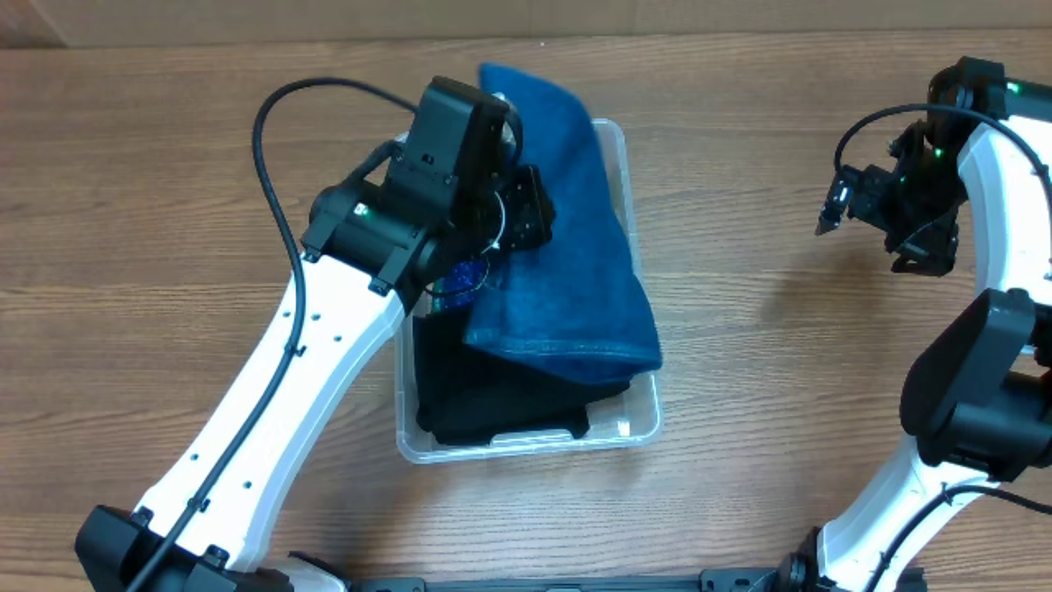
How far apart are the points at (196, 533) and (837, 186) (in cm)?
67.6
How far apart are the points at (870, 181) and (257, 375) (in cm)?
62.9
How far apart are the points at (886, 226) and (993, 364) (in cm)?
29.7
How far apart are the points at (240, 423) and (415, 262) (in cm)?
13.6
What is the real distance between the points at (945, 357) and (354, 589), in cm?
53.1
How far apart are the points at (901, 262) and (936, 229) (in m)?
0.086
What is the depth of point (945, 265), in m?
0.763
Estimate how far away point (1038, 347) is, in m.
0.510
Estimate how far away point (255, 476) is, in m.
0.402
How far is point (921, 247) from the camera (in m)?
0.746
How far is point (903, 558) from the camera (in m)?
0.620
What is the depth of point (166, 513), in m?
0.392
